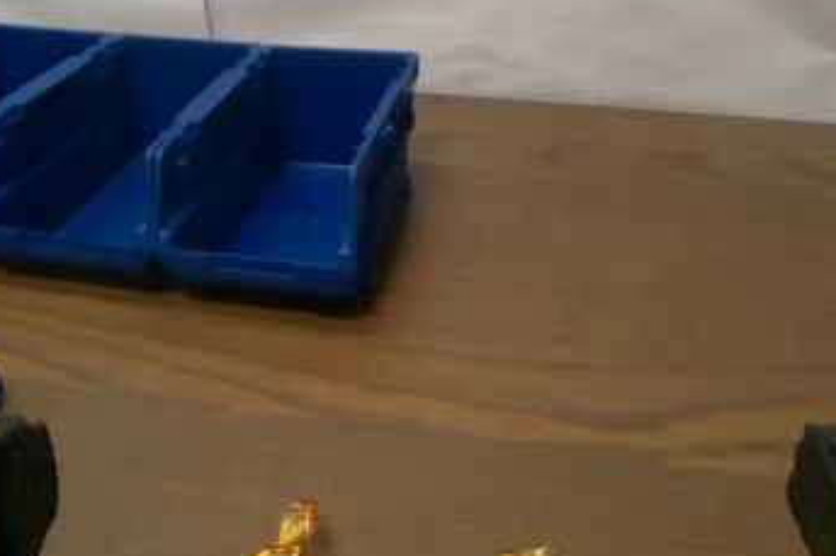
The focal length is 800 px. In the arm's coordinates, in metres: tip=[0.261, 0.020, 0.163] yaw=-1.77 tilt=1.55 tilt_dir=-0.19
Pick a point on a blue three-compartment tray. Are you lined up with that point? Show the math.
Blue three-compartment tray: at (120, 154)
Going straight down, the gripper lands: below the picture
Gap right in the picture ≈ -0.202 m
Gap up in the picture ≈ 0.362 m
Picture right, in the arm's axes = (cos(yaw), sin(yaw)) = (cos(-1.77), sin(-1.77)) = (-0.198, -0.980)
Picture up, in the arm's axes = (-sin(yaw), cos(yaw)) = (0.980, -0.198)
Move = gap right × picture right + gap up × picture up = -0.202 × (-0.198, -0.980) + 0.362 × (0.980, -0.198) = (0.395, 0.126) m
Target = tip + move = (0.261, 0.020) + (0.395, 0.126) = (0.656, 0.146) m
Distance to move = √(0.395² + 0.126²) = 0.415 m
Lined up (within 0.02 m)? 0.415 ≥ 0.02, so no
